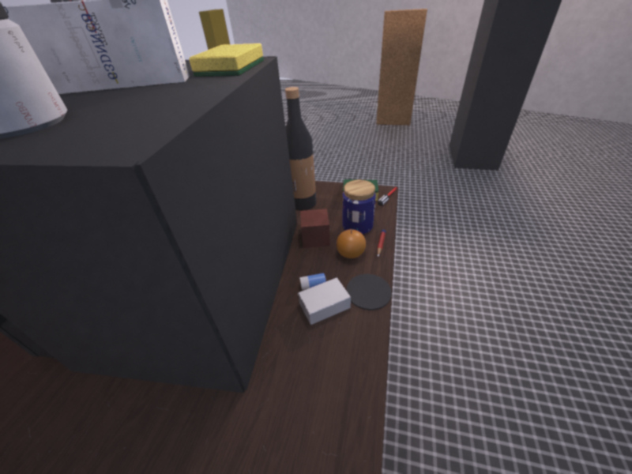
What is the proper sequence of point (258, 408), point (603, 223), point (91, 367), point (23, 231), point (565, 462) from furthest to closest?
point (603, 223), point (565, 462), point (91, 367), point (258, 408), point (23, 231)

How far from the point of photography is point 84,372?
494 millimetres

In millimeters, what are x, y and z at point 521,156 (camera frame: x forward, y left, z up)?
(2382, -1650, 649)

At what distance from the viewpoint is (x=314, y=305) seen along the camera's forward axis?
0.53m

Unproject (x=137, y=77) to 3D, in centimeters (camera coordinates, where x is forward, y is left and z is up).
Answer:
(40.2, 24.1, 21.6)

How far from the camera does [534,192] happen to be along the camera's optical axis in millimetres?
1980

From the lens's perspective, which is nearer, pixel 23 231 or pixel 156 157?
pixel 156 157

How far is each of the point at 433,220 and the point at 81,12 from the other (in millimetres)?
1769

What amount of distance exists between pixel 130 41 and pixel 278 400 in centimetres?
52.8

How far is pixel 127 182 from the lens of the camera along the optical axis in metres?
0.22

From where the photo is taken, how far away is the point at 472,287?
140.2 centimetres

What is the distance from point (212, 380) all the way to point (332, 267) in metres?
0.32

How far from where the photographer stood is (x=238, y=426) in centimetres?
42.1

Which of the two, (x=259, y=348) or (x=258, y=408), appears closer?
(x=258, y=408)

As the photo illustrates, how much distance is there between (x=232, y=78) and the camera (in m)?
0.41

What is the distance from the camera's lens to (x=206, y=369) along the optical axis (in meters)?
0.42

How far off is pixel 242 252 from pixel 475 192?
202.3 cm
